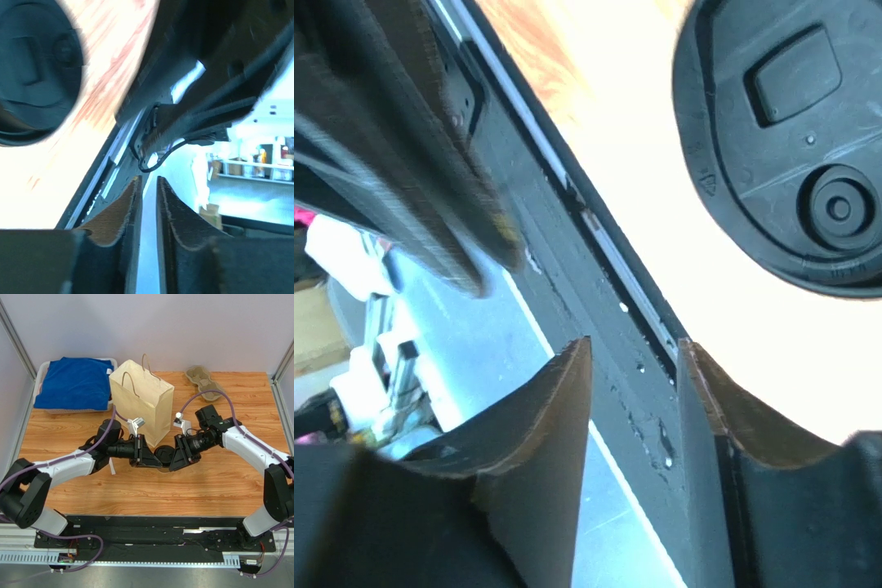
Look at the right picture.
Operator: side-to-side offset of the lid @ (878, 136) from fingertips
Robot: Right: 4.8 centimetres.
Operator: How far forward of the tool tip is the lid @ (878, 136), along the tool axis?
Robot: About 0.5 centimetres.
